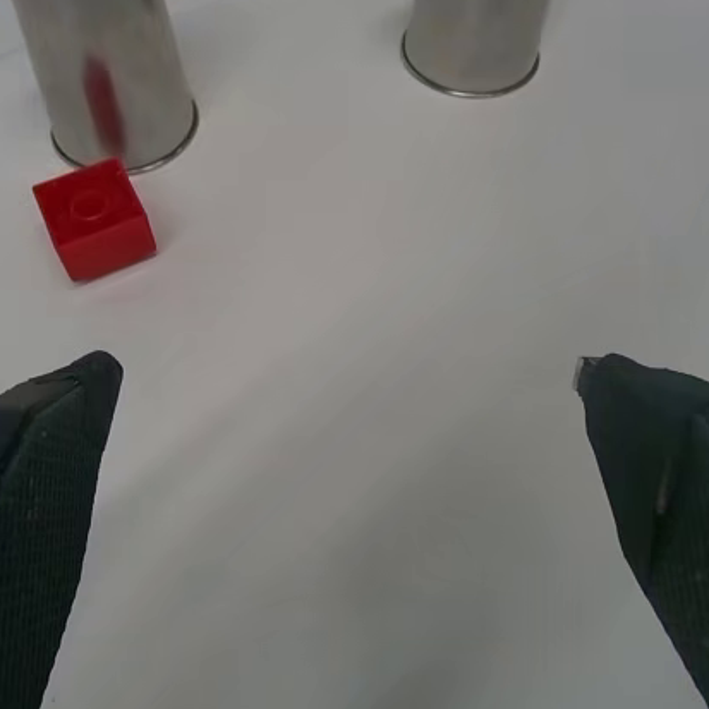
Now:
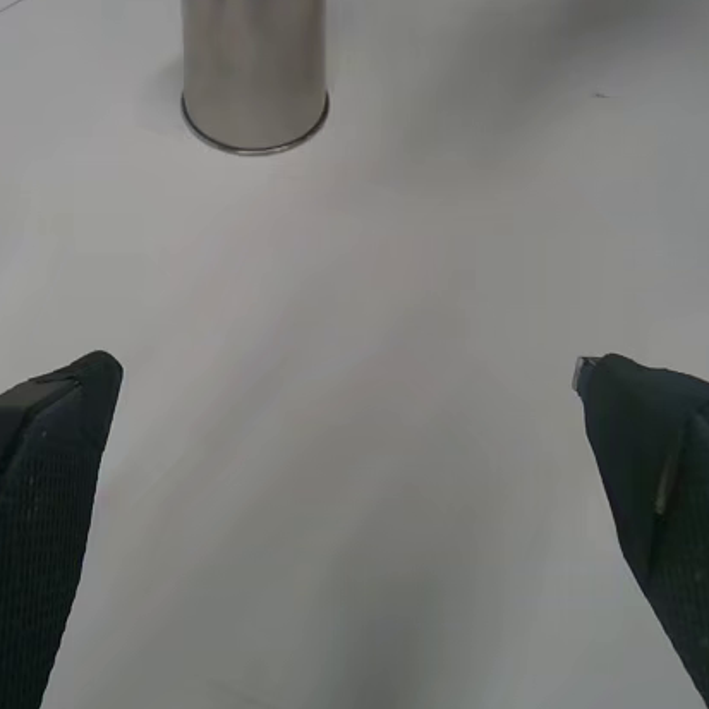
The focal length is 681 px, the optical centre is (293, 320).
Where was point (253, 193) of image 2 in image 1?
[457, 128]
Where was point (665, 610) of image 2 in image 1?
on the gripper
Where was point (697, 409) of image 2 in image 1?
on the gripper
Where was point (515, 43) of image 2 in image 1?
out of view
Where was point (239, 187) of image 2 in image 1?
[445, 122]
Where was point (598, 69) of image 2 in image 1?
out of view
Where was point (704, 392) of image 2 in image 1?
on the gripper
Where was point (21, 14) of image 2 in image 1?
out of view
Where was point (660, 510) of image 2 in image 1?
on the gripper
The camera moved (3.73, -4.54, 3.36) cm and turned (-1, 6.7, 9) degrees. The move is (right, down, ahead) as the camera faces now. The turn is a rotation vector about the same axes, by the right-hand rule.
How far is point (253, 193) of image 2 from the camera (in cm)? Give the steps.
In image 1: (457, 128)
Lens distortion: small
Corrected for the turn = (457, 128) rotated by (1, -6.7, -9) degrees = (343, 102)
Shift in y = 102 - 193 = -91 px
Pixels from centre = 102 - 320 = -218 px
Depth = (focal length · move down - pixels from centre · move ahead) / shift = (681 · (-4.54) - (-218) · 3.36) / (-91) = (-3091.74 - (-732.48)) / (-91) = -2359.26 / (-91) = 25.9 cm
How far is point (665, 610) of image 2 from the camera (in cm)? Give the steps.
In image 1: it moves with the camera, so can't triangulate
Estimated depth ≈ 7.7 cm
